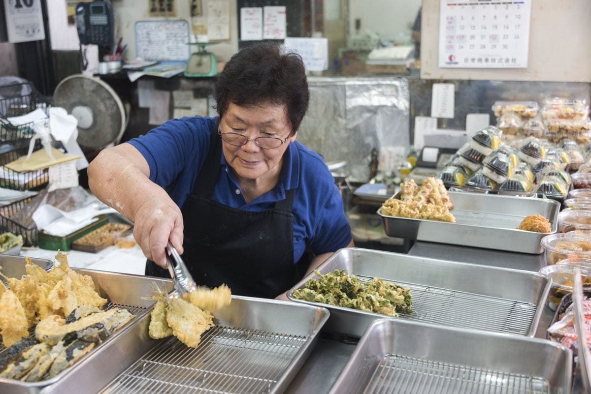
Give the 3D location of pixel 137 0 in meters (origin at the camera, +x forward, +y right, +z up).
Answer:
(5.12, -1.46, 1.82)

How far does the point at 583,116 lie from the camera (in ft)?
11.3

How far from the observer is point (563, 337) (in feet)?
4.50

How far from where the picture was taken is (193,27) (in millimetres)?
4996

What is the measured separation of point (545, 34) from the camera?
3.96m

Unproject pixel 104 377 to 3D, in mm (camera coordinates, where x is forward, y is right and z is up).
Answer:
(1369, -471, -445)

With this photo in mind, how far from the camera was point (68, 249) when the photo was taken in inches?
163

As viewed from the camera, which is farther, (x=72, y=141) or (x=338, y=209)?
(x=72, y=141)

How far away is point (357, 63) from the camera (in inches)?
180

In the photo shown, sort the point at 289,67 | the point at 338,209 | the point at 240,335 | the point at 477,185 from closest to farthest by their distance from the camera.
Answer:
the point at 240,335
the point at 289,67
the point at 338,209
the point at 477,185

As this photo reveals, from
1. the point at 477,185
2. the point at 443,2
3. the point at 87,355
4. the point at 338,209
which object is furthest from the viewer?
the point at 443,2

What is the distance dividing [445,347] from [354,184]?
353 centimetres

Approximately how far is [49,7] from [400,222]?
4578 millimetres

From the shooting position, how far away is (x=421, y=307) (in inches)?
70.6

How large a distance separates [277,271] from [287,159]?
0.47m

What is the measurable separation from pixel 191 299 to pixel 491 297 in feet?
3.29

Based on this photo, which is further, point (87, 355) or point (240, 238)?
point (240, 238)

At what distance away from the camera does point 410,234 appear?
8.10 ft

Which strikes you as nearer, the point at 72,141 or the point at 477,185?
the point at 477,185

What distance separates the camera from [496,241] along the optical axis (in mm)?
2287

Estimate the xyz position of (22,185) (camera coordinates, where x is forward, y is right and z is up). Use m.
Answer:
(3.93, -1.94, 0.08)

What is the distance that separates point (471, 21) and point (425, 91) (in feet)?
2.02

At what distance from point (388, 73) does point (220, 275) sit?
2.80m
